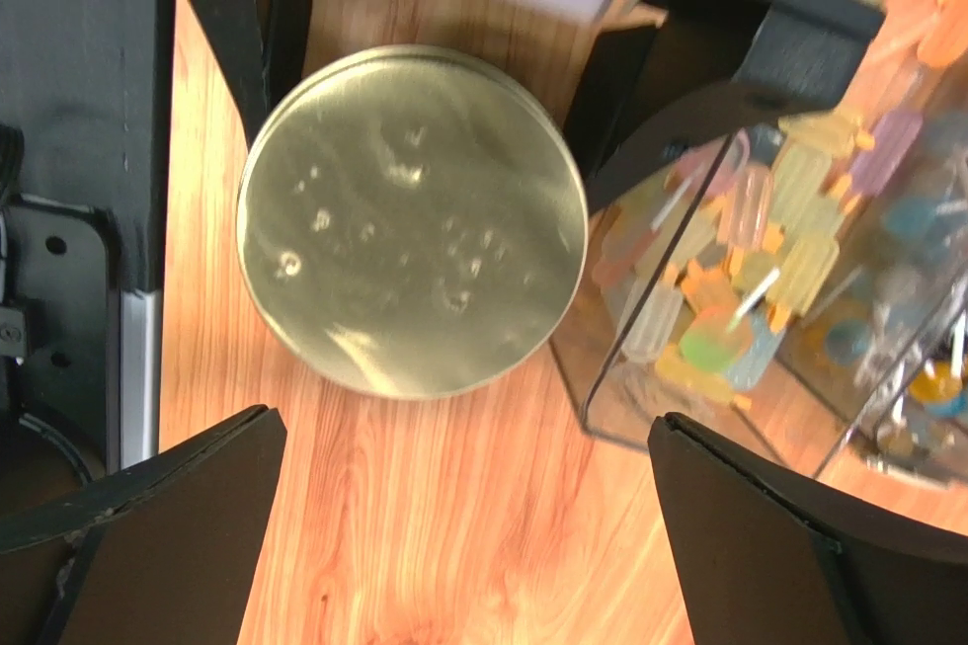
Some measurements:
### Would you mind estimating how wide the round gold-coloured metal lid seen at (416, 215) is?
around 8 cm

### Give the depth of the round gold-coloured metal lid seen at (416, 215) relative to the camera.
around 15 cm

